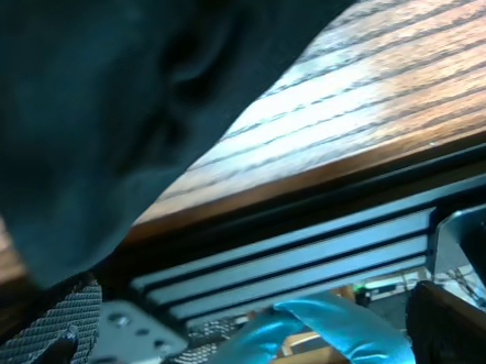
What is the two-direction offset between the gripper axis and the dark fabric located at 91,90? Left: 1.8 in, then up: 1.8 in
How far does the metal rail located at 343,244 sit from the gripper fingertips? About 2.8 in
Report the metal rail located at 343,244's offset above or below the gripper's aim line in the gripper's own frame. Down: 1.1 in
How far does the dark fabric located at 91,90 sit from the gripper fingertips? About 2.9 in
